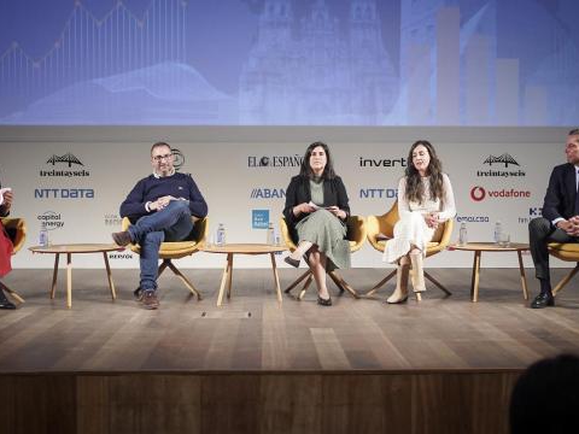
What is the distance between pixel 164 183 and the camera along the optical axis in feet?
16.2

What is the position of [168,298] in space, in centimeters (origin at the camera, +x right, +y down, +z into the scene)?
(-83, 56, 490)

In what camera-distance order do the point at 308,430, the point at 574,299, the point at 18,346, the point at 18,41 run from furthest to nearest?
the point at 18,41 > the point at 574,299 > the point at 18,346 > the point at 308,430

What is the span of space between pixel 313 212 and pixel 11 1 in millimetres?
3950

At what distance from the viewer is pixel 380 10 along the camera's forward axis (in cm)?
683

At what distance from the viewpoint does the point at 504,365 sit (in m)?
2.75

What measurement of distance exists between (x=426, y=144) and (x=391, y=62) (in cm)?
228

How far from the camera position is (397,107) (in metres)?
6.86

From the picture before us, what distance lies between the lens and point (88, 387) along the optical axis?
2.57 meters

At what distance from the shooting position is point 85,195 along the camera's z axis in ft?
22.7

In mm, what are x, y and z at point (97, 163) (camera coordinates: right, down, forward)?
(-1863, -520, 6889)

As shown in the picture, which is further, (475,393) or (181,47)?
(181,47)

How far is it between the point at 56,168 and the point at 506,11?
4594 millimetres

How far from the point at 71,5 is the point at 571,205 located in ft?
16.0

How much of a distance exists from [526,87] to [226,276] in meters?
3.85

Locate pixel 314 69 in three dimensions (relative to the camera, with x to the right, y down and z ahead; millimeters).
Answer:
(237, -1414, 6822)

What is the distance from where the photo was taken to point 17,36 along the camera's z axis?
6749 millimetres

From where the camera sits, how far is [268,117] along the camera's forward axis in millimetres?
6839

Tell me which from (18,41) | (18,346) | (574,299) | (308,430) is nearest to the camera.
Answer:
(308,430)

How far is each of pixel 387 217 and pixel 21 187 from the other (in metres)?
3.69

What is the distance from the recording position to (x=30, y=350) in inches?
121

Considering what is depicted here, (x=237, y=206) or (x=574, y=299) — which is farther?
(x=237, y=206)

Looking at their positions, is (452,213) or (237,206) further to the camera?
(237,206)
